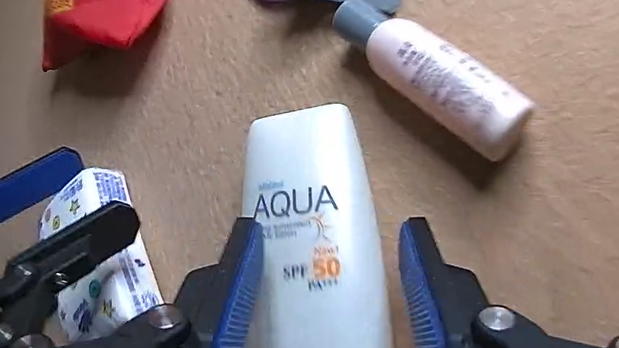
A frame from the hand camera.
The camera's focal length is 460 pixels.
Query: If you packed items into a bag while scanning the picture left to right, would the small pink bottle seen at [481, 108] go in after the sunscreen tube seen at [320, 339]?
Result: Yes.
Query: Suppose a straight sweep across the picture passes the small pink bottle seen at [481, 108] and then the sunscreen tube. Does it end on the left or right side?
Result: Left.
